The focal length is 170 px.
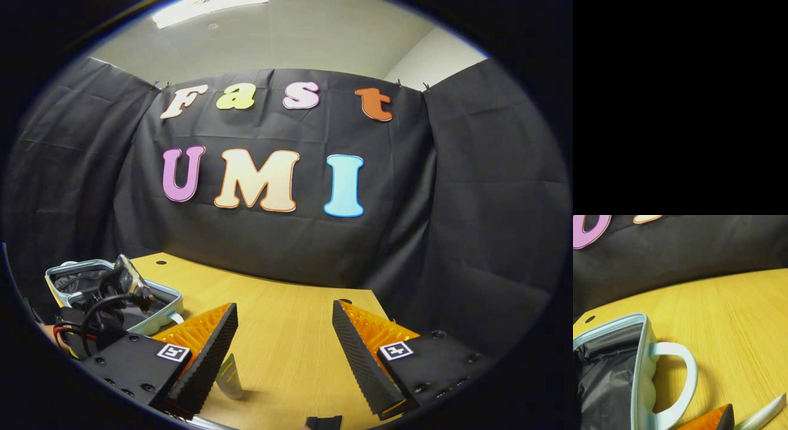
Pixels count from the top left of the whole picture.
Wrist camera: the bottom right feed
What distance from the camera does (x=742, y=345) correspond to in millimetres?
265

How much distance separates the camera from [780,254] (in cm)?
58.7

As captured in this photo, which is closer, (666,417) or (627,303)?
(666,417)

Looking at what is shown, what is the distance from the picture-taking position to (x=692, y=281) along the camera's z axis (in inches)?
27.18

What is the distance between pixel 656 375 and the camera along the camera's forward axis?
25.9 cm

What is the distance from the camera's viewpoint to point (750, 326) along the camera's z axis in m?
0.305

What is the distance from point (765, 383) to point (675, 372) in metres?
0.134

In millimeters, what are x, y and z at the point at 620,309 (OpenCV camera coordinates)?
(-247, -59, 644)

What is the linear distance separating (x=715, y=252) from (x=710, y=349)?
19.81 inches

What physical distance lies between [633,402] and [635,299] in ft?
1.950

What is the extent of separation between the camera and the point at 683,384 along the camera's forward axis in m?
0.226

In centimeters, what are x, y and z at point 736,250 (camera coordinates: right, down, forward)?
(18.9, -33.3, 60.3)

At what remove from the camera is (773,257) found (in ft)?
1.962

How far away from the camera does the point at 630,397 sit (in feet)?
0.740

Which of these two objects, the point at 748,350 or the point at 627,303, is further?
the point at 627,303

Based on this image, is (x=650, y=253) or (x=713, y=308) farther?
(x=650, y=253)

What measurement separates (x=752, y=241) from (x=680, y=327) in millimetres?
495
